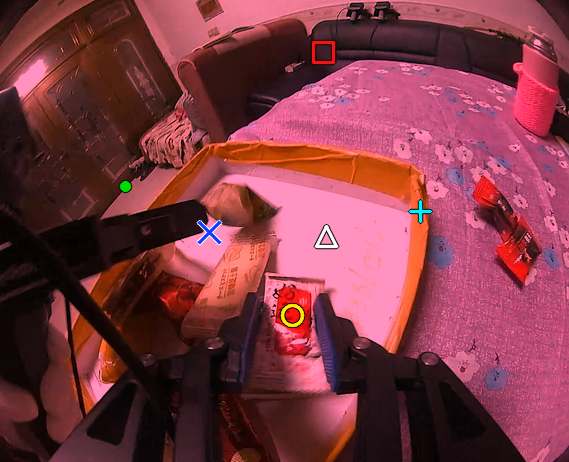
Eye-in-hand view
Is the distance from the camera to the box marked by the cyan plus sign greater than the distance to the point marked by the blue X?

no

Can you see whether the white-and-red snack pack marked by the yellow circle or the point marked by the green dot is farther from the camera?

the point marked by the green dot

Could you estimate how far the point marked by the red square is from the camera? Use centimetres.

110 cm

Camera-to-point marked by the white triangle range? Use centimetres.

18 cm

